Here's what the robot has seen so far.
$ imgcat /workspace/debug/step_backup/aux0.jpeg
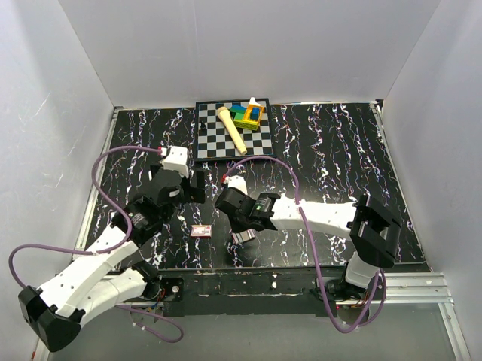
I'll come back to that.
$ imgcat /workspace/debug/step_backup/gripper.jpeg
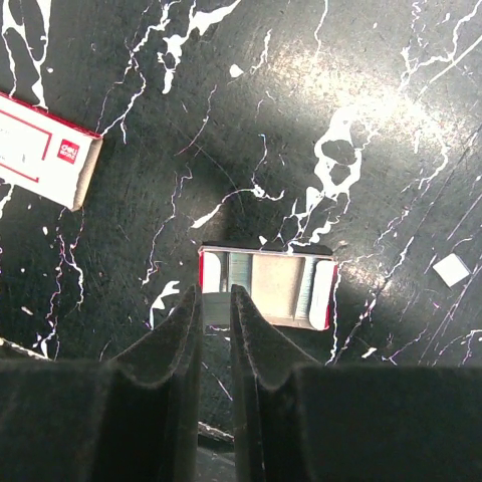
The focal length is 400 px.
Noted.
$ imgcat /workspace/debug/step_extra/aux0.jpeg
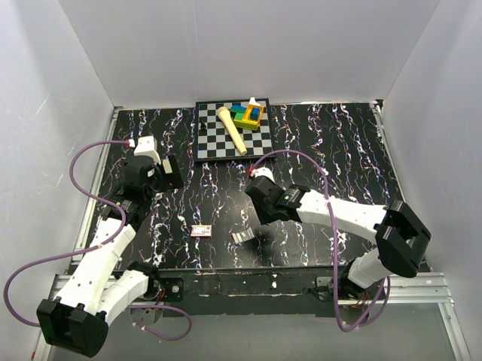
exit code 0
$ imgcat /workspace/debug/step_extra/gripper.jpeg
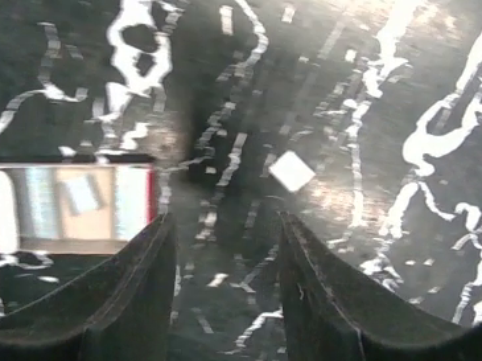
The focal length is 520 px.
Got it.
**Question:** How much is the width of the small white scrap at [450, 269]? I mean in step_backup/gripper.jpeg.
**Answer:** about 0.5 in

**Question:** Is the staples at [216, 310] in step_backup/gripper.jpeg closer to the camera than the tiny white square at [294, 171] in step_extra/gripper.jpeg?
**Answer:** yes

